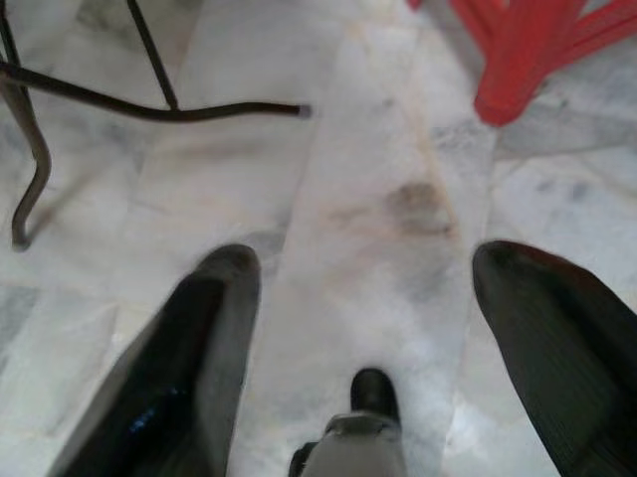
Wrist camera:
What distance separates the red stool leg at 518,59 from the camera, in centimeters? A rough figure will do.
about 52 cm
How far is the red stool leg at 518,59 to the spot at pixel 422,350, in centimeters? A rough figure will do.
about 42 cm
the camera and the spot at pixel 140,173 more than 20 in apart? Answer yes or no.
yes
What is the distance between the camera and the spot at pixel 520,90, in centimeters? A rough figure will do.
about 57 cm
